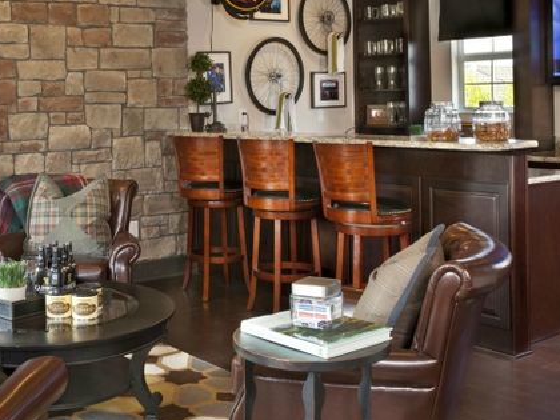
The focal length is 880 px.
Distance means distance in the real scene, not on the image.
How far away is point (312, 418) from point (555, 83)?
17.3ft

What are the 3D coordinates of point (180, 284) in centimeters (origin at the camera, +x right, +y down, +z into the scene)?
(-75, 56, 665)

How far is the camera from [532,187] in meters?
4.81

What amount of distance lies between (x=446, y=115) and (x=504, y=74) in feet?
9.60

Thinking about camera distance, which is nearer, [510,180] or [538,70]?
[510,180]

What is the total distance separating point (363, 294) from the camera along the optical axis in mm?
2968

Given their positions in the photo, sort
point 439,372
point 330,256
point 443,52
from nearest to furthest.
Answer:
point 439,372 < point 330,256 < point 443,52

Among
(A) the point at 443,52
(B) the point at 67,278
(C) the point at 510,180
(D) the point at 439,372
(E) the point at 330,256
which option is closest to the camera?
(D) the point at 439,372

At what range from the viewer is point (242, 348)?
2.40m

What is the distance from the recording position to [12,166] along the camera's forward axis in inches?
246

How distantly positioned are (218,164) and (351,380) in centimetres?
351

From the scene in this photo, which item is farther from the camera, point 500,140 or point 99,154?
point 99,154

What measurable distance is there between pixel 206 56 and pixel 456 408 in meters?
4.75

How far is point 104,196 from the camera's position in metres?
5.00

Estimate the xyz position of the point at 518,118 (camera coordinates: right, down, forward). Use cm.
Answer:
(187, -73, 708)

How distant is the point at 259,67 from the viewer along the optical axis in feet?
24.8

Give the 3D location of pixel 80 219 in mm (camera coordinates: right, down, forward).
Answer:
(-1102, 52, 4837)

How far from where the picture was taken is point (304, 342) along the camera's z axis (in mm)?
2343

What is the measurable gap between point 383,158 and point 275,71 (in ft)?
8.39

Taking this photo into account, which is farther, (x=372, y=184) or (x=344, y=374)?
(x=372, y=184)

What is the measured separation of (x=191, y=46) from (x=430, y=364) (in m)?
5.01

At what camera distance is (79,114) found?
6548 mm

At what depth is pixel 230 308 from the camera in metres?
5.79
